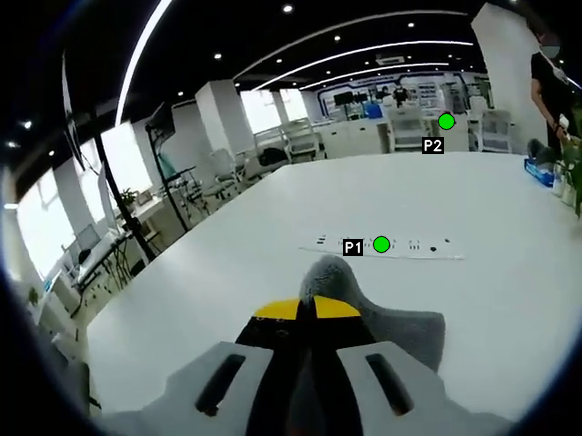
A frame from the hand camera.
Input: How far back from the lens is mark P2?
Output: about 1.62 meters
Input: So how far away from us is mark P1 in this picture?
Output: about 0.30 meters
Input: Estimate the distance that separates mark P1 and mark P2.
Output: about 2.35 meters
